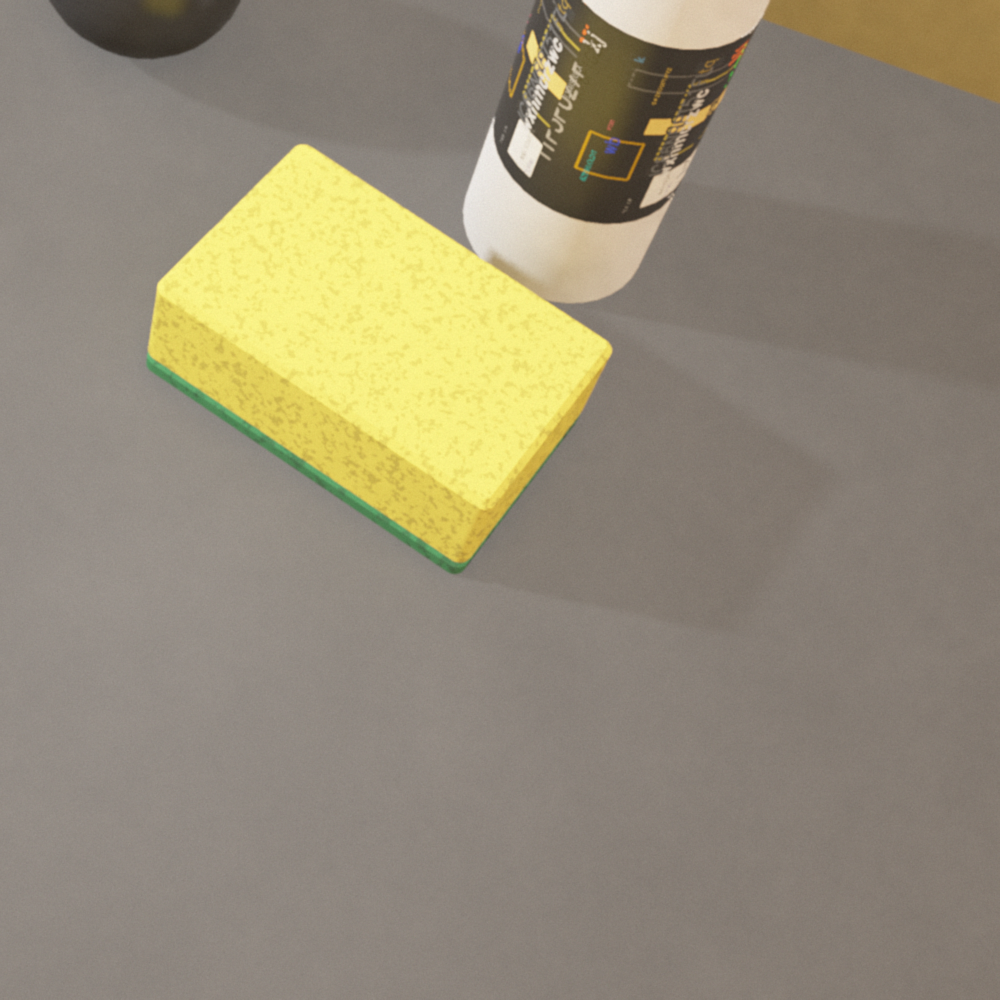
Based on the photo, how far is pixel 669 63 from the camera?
20.42 inches

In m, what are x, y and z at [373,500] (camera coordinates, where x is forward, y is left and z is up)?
(0.543, 0.036, 0.000)

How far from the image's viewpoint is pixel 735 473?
1.941ft

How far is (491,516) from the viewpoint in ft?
1.736

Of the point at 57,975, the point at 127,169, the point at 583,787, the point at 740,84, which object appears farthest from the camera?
the point at 740,84

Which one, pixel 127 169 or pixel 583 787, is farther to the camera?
pixel 127 169

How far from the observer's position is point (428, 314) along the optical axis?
54.4cm

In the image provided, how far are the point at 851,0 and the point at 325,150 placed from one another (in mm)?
202

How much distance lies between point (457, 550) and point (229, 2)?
0.619 ft

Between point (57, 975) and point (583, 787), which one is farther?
point (583, 787)

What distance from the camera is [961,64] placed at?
2.282 ft

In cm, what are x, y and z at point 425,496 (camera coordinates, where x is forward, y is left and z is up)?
(52.7, 2.0, 0.1)

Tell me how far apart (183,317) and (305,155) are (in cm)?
6.7

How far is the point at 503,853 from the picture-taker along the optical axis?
510mm

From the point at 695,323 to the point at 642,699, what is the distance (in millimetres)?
137

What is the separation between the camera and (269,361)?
1.720 ft

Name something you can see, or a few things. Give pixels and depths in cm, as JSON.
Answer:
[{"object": "sponge", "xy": [374, 355], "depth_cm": 53.2}]

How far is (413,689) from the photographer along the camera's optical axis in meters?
0.528
